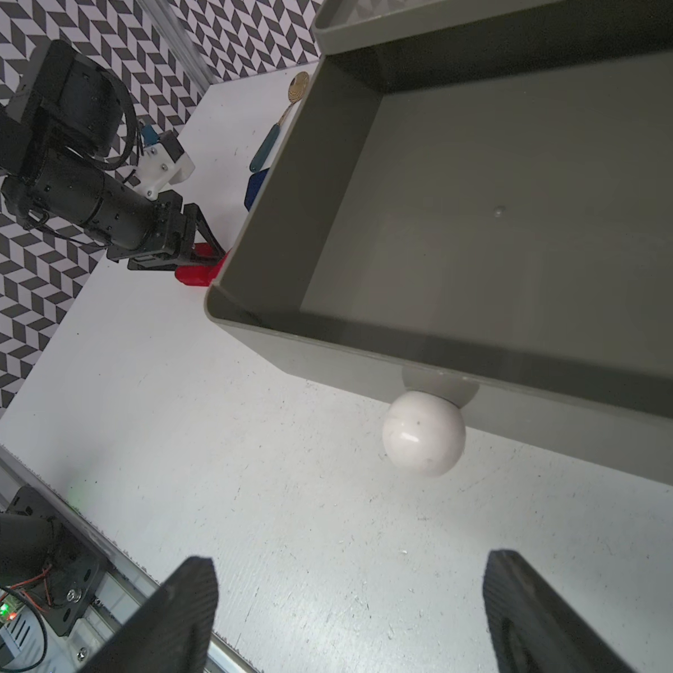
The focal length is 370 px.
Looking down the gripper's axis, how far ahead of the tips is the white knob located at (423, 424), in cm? 4
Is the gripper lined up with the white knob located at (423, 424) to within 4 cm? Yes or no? yes
